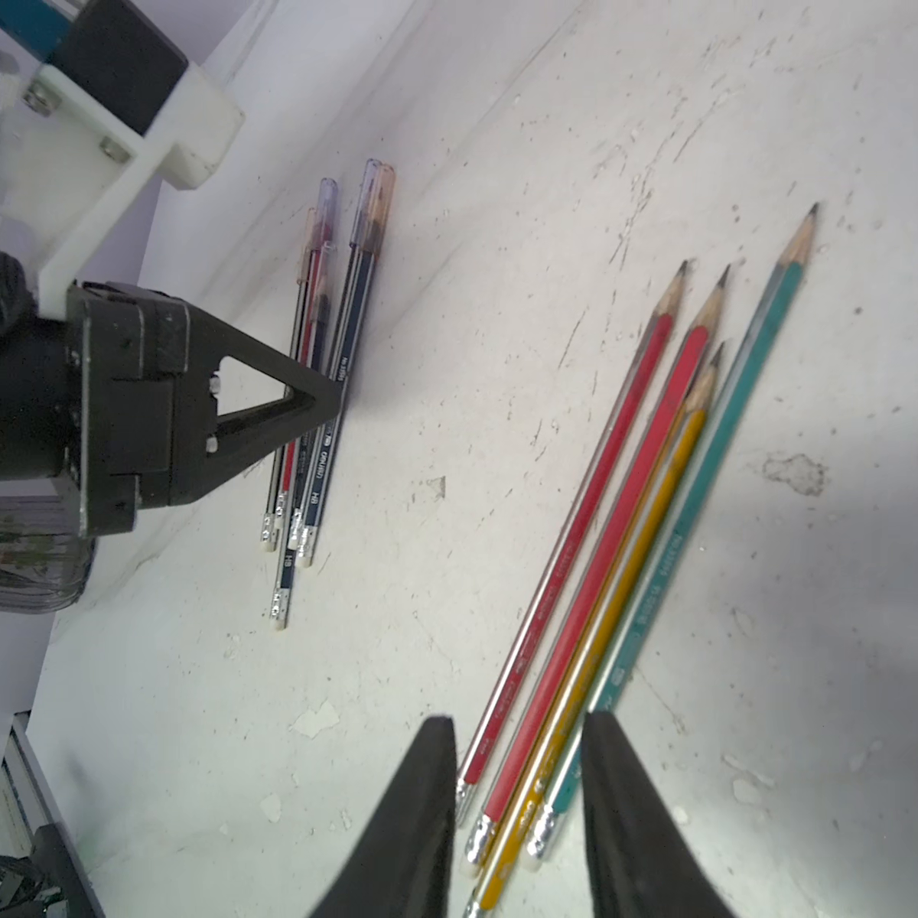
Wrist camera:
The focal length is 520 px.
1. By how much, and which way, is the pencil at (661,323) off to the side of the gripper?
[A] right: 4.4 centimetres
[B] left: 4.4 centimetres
[A]
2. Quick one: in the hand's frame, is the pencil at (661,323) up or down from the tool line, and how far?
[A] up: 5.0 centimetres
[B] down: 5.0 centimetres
[A]
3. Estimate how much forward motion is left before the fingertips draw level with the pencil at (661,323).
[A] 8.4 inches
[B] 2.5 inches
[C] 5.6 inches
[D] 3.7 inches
[D]
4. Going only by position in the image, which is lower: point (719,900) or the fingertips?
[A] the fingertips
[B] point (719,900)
[B]
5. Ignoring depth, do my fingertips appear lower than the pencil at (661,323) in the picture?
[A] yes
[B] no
[A]
